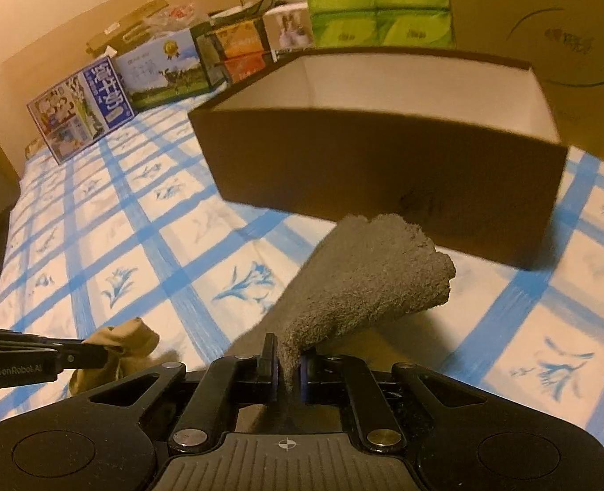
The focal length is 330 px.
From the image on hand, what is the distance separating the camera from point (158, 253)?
347 millimetres

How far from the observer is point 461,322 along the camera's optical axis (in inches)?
8.59

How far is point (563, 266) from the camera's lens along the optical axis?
0.739ft

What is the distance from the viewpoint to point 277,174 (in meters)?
0.313

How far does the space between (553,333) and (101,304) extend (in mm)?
422

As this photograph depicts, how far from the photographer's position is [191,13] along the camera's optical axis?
3.573 ft

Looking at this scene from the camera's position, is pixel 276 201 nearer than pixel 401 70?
Yes

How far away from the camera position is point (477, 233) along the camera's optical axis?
0.239 m

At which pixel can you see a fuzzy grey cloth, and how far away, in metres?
(358,284), 0.122 metres

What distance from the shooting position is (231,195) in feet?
1.232

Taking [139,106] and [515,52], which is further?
[139,106]

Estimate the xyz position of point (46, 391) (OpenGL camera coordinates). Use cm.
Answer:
(-25.2, -14.2, -23.2)

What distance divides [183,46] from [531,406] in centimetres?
97.1

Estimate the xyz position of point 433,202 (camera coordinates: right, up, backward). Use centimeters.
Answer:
(10.3, 3.4, -24.5)

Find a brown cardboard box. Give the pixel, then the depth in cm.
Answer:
(376, 169), 25.2 cm

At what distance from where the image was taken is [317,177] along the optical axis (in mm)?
291

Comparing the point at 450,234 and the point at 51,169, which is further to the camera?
the point at 51,169

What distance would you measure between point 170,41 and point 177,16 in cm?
58.8

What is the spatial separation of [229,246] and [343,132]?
0.161m
